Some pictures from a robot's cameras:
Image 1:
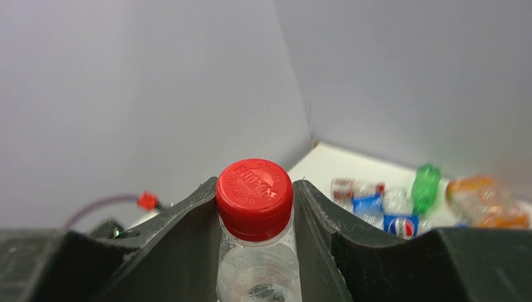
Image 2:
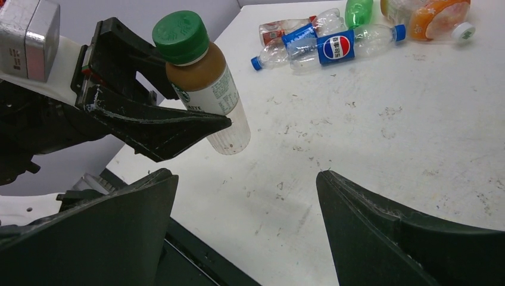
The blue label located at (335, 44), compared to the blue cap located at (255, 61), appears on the right side in the image.
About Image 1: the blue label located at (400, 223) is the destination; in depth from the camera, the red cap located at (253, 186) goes farther
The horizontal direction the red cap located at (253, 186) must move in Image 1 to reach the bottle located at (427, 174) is right.
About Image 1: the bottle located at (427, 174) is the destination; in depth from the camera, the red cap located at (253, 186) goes farther
